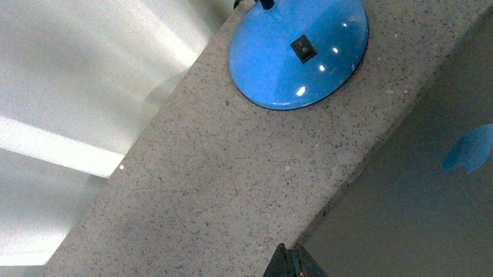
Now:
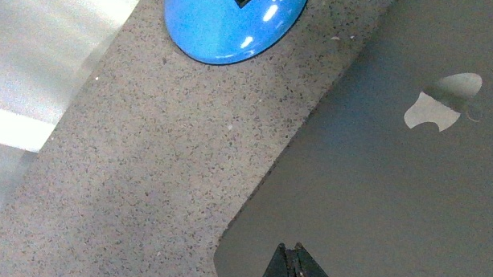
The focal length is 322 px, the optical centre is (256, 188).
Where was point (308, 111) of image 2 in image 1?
[362, 158]
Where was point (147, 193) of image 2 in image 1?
[207, 224]
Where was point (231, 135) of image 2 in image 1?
[288, 175]
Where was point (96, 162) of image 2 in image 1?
[160, 191]
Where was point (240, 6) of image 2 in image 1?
[303, 62]
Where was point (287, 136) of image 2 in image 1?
[342, 180]
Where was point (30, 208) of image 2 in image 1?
[99, 228]
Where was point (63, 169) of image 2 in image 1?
[130, 196]
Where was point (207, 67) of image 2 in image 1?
[267, 112]
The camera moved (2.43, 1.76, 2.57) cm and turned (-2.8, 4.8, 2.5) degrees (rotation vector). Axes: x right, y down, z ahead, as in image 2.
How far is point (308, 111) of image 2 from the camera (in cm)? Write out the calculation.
In image 1: (362, 158)
Lens distortion: small
Without the rotation = (362, 158) rotated by (2.8, -4.8, -2.5) degrees = (332, 139)
Disparity in y = 139 − 111 = 28 px
Pixels from centre = 139 − 188 = -49 px
Depth = (focal length × move down − pixels from centre × move ahead) ÷ disparity = (322 × 1.76 − (-49) × 2.57) ÷ 28 = (566.72 − (-125.93)) ÷ 28 = 692.65 ÷ 28 = 24.7 cm
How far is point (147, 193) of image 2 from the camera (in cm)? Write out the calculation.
In image 1: (207, 224)
Lens distortion: small
Without the rotation = (207, 224) rotated by (2.8, -4.8, -2.5) degrees = (181, 211)
Disparity in x = 181 − 147 = 34 px
Pixels from centre = 181 − 256 = -75 px
Depth = (focal length × move right − pixels from centre × move ahead) ÷ disparity = (322 × 2.43 − (-75) × 2.57) ÷ 34 = (782.46 − (-192.75)) ÷ 34 = 975.21 ÷ 34 = 28.7 cm
